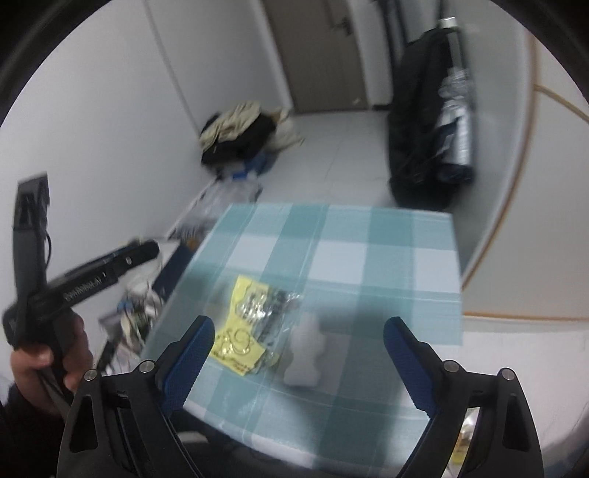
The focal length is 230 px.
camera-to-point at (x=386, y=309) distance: 26 cm
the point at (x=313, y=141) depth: 158 cm
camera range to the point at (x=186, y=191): 117 cm
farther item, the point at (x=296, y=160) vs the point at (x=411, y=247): the point at (x=296, y=160)
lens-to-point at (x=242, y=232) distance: 40 cm
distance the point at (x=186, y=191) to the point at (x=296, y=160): 73 cm
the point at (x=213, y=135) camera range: 109 cm
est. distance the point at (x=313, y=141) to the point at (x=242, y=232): 145 cm
